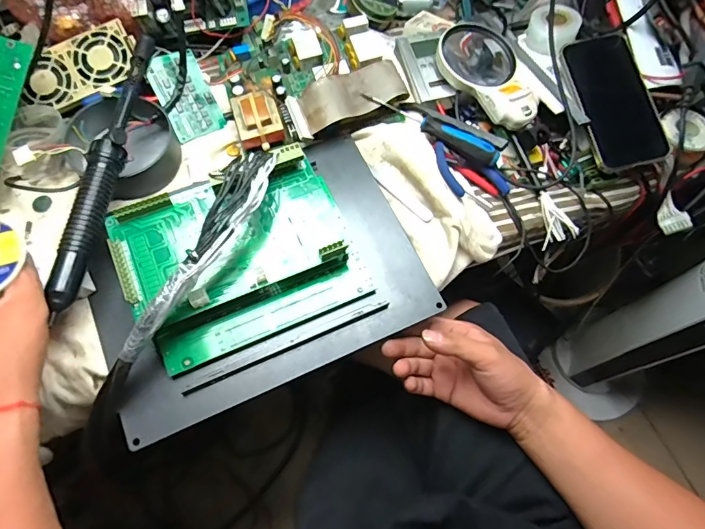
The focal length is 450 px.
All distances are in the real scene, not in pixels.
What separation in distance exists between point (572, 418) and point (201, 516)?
797 millimetres

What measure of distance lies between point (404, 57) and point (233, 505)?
90.2 cm

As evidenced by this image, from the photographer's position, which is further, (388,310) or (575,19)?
(575,19)

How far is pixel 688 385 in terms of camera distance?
42.10 inches

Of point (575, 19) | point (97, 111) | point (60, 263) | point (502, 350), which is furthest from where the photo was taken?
point (575, 19)

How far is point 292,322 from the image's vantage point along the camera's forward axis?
0.412 m

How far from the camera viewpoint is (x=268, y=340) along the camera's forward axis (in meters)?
0.414

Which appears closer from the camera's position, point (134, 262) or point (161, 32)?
point (134, 262)

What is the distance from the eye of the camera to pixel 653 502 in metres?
0.377

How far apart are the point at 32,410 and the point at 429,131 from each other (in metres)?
0.430

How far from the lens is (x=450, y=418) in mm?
478

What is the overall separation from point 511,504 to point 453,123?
39.5 centimetres

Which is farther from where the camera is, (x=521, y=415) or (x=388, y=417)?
(x=388, y=417)

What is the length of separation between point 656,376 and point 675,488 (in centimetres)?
82.7

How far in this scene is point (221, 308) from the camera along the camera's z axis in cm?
41.3

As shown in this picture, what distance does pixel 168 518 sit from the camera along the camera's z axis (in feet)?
2.896

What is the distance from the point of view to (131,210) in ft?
1.337

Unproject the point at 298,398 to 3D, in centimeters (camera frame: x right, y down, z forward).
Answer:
(-12.5, 30.6, 102.2)

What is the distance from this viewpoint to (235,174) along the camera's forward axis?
1.272 ft

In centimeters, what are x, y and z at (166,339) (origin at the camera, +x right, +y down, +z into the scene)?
(-16.8, 6.8, 39.9)

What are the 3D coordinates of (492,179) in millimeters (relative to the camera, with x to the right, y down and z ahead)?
(155, -94, 497)

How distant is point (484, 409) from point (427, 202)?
0.215 m

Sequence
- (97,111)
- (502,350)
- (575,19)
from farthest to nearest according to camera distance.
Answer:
1. (575,19)
2. (97,111)
3. (502,350)
